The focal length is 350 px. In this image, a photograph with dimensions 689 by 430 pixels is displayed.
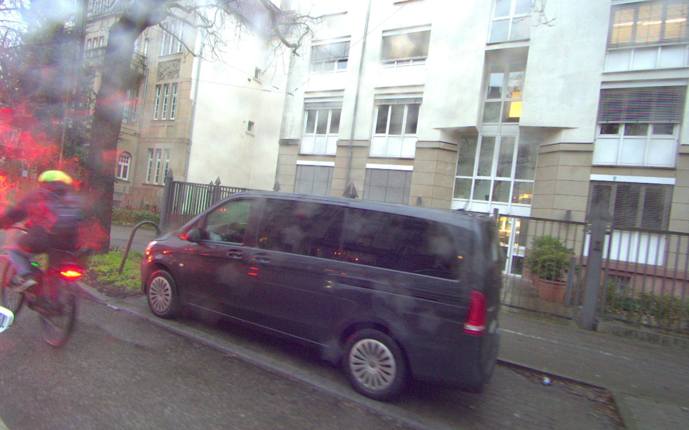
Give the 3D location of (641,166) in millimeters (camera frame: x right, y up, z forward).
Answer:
(9347, 1780, 11218)

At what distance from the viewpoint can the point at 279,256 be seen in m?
3.86

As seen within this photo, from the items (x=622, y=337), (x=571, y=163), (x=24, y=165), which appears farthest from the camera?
(x=24, y=165)

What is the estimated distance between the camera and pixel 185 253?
4.61 metres

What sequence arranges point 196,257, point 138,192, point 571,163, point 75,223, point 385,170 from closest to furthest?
point 75,223 < point 196,257 < point 571,163 < point 385,170 < point 138,192

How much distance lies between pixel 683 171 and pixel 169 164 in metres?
24.0

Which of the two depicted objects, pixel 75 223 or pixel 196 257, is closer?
pixel 75 223

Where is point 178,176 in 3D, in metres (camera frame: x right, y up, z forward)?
(-10.11, 2.84, 21.41)

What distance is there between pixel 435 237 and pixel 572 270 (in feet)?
23.3

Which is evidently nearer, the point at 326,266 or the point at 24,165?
the point at 326,266

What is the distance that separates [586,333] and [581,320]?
1.38 ft

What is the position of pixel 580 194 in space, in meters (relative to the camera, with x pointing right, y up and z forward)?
(7.82, 0.99, 11.84)

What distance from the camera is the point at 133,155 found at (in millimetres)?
23260

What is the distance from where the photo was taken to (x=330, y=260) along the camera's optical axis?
3.52m

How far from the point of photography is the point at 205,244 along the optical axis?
447 centimetres

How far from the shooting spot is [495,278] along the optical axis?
312cm

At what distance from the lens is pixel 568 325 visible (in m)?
6.90

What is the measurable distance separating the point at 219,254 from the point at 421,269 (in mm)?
2436

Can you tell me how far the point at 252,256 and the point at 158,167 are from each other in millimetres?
22079

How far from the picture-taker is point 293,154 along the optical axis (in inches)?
686

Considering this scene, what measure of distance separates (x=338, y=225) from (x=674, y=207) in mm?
12158

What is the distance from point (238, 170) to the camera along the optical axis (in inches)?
1001

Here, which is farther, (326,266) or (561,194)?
(561,194)
